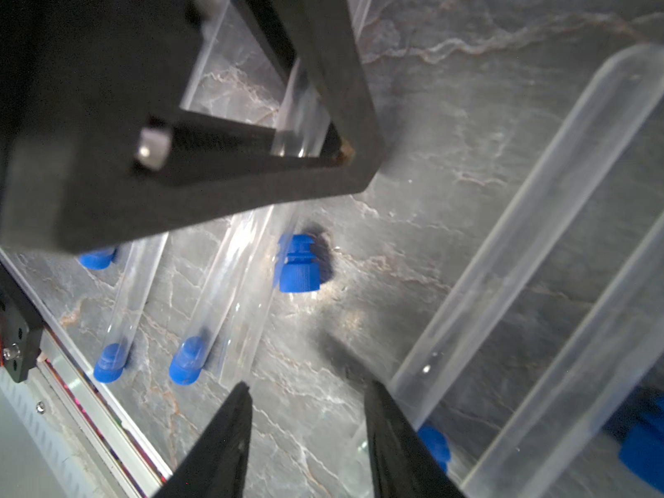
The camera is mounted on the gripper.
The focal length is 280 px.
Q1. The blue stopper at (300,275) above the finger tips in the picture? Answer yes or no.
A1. Yes

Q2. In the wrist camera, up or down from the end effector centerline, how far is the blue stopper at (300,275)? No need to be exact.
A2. Up: 0.03 metres

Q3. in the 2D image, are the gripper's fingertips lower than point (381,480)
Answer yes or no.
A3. No

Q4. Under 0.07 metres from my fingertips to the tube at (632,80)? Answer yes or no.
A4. No

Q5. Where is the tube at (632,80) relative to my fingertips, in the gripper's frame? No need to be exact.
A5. Right: 0.08 metres, up: 0.09 metres, forward: 0.02 metres

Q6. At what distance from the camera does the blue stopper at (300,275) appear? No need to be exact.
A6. 0.10 metres

